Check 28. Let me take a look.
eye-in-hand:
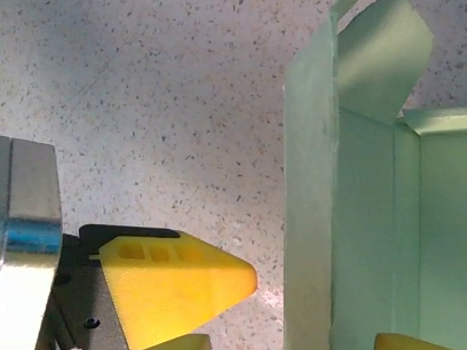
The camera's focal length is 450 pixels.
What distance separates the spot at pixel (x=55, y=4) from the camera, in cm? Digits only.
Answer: 38.2
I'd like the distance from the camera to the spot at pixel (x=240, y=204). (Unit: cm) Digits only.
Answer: 28.5
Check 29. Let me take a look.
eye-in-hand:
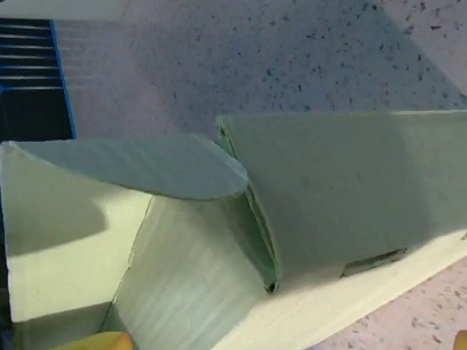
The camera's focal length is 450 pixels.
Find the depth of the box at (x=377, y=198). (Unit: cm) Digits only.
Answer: 10.4
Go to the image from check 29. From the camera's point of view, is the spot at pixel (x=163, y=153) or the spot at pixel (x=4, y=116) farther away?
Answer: spot at pixel (x=4, y=116)
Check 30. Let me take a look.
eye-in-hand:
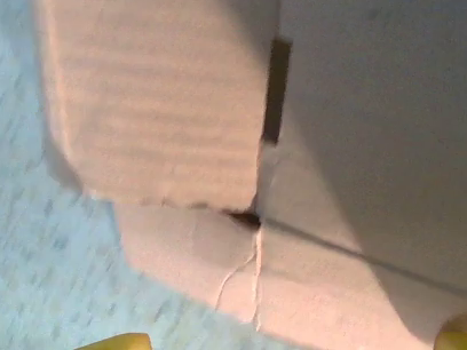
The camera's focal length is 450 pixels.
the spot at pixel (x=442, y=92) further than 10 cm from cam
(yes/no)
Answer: no
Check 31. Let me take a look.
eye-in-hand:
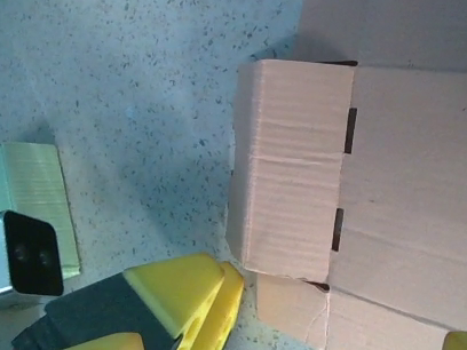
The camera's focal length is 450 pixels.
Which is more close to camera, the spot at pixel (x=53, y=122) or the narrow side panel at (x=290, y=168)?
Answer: narrow side panel at (x=290, y=168)
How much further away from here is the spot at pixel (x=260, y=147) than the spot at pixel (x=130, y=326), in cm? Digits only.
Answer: 3.2
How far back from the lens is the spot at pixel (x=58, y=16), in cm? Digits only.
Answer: 37.4
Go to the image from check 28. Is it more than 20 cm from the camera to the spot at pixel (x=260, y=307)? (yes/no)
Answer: yes
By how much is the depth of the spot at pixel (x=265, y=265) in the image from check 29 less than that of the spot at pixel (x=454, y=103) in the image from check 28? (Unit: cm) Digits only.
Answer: 12.9
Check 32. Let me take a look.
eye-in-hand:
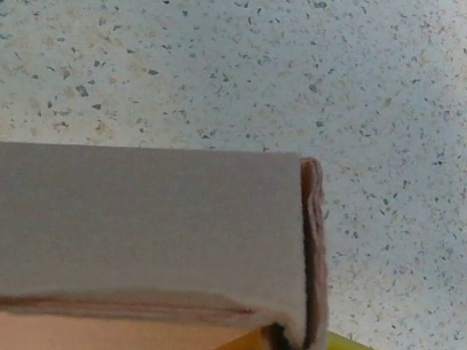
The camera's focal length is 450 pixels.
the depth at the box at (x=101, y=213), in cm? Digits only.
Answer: 6.3
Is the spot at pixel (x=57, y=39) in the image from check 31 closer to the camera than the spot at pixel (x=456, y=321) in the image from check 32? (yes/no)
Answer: no
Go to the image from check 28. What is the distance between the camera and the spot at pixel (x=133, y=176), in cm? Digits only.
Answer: 33.4
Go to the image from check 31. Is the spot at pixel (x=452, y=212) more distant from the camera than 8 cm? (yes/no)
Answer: yes
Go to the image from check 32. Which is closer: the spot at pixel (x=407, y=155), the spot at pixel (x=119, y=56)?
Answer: spot at pixel (x=119, y=56)
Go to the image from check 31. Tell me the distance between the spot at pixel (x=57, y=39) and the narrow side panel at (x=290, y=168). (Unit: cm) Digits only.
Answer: 25.9
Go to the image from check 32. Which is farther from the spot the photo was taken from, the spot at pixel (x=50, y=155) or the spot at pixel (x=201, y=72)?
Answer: spot at pixel (x=201, y=72)
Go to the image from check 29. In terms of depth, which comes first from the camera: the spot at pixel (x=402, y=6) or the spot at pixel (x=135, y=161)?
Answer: spot at pixel (x=135, y=161)
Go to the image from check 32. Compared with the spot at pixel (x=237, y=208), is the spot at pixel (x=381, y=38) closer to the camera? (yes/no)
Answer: no
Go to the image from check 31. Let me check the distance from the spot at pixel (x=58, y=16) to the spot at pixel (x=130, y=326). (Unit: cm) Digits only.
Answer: 28.8
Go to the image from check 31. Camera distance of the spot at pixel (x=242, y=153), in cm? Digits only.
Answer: 22.1
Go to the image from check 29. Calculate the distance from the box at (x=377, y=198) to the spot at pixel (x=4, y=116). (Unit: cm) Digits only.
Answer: 77.2
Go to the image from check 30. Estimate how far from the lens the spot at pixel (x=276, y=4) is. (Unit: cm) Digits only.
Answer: 8.6
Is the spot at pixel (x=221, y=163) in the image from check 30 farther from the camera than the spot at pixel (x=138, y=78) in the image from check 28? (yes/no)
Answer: no
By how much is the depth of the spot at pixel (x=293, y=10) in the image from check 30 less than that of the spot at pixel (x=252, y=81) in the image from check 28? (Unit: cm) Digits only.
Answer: 19.6
